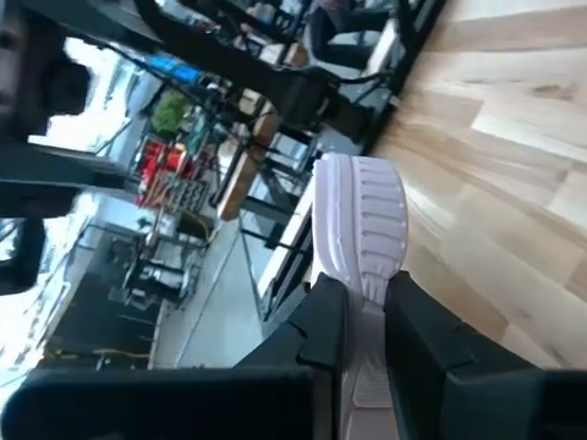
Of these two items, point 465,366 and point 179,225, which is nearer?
point 465,366

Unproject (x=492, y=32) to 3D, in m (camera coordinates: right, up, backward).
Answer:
(0.236, 0.223, -0.448)

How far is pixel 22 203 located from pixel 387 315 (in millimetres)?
159

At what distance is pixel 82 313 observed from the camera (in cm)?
487.2

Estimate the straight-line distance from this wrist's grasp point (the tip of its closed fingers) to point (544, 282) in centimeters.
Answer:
24.8

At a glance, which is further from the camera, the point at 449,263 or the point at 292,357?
the point at 449,263

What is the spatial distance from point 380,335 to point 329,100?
1.807ft

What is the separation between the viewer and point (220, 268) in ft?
16.457

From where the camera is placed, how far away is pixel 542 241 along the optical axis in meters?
0.298

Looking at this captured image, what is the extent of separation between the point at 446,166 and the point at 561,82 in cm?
14.2

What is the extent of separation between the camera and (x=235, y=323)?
3853mm

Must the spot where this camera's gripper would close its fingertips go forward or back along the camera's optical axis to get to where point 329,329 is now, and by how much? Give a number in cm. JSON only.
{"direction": "back", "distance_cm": 3.7}

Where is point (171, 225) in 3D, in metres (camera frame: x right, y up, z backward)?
(-1.721, -0.080, -5.865)

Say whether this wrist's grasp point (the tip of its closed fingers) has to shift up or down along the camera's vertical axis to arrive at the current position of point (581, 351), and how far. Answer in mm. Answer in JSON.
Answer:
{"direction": "down", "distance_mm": 68}

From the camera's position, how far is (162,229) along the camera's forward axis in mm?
5839

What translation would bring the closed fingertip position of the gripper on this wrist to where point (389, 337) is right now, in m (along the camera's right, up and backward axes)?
(0.002, -0.008, 0.016)

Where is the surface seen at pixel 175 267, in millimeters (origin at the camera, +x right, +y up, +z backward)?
(-1675, -678, -5873)

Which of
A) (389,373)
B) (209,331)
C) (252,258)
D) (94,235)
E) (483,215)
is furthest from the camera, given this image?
(94,235)

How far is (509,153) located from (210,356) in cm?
415.6

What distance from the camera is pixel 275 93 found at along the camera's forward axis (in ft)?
1.868

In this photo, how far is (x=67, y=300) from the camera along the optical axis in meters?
4.907

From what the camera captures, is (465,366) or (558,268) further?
(558,268)

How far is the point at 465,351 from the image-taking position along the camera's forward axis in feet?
0.201

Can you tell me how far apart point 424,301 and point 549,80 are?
370 millimetres

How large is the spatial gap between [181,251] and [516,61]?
232.15 inches

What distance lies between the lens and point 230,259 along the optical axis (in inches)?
188.46

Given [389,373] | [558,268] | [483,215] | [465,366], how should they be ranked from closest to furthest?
[465,366] < [389,373] < [558,268] < [483,215]
